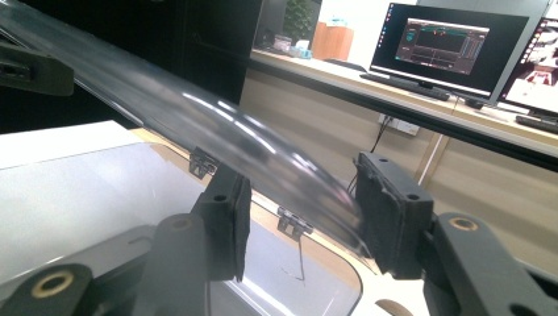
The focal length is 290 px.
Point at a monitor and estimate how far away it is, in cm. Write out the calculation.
Pixel: (444, 48)
Endpoints: (382, 29), (507, 59)
Apparent size = √((507 − 382)² + (59 − 29)²) = 129 px
Physical size ≈ 59.1 cm
Distance from the camera = focal length × physical size ÷ apparent size = 290 × 59.1 ÷ 129 = 132.9 cm
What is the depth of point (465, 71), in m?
1.366
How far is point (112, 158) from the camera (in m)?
0.256
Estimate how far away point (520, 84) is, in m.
1.245
